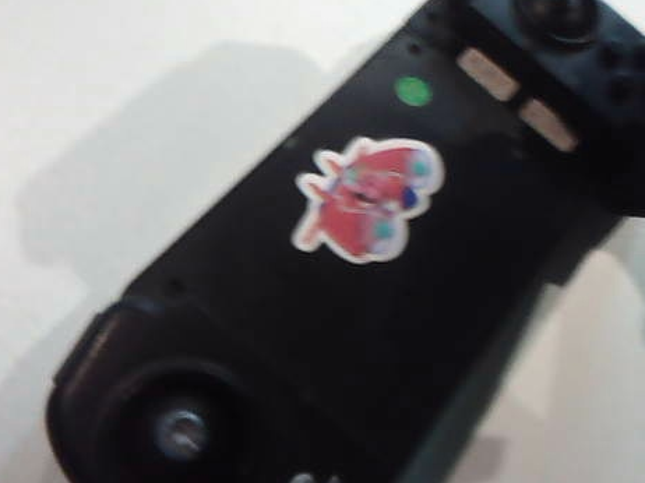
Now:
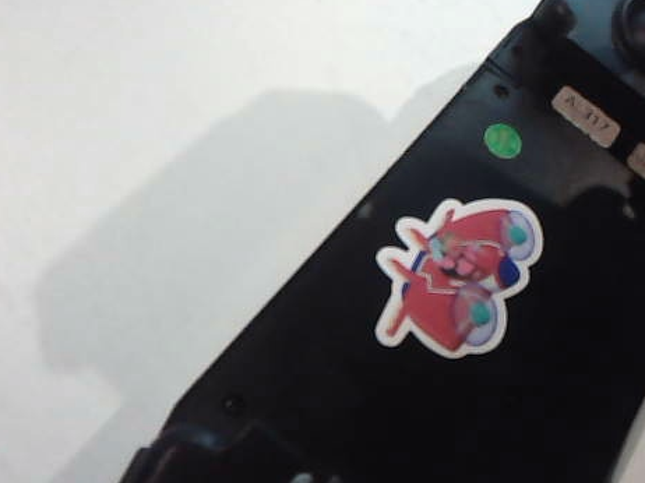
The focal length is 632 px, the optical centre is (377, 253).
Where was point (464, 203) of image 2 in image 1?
[376, 141]
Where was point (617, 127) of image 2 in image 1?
[514, 84]
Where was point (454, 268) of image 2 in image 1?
[363, 193]
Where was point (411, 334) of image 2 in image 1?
[324, 243]
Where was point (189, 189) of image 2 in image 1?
[149, 122]
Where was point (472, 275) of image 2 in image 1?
[378, 199]
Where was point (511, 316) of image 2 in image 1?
[412, 234]
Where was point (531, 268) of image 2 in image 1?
[432, 196]
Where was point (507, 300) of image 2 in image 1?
[409, 221]
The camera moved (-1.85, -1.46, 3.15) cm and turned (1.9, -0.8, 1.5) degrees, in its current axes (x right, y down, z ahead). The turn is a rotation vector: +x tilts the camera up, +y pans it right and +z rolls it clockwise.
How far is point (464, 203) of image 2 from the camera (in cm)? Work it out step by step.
Same point in image 1: (376, 141)
Lens distortion: small
Without the rotation = (376, 141) rotated by (-1.9, 0.8, -1.5) degrees = (382, 162)
Disparity in x = 382 - 464 = -82 px
Pixels from centre = 382 - 377 = 5 px
Depth = (focal length * move right - pixels from centre * move ahead) / disparity = (632 * (-1.85) - 5 * 3.15) / (-82) = (-1169.2 - 15.75) / (-82) = -1184.95 / (-82) = 14.5 cm
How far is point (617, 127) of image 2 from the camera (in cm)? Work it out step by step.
Same point in image 1: (514, 84)
Lens distortion: small
Without the rotation = (514, 84) rotated by (-1.9, 0.8, -1.5) degrees = (518, 102)
Disparity in x = 518 - 617 = -99 px
Pixels from centre = 518 - 377 = 141 px
Depth = (focal length * move right - pixels from centre * move ahead) / disparity = (632 * (-1.85) - 141 * 3.15) / (-99) = (-1169.2 - 444.15) / (-99) = -1613.35 / (-99) = 16.3 cm
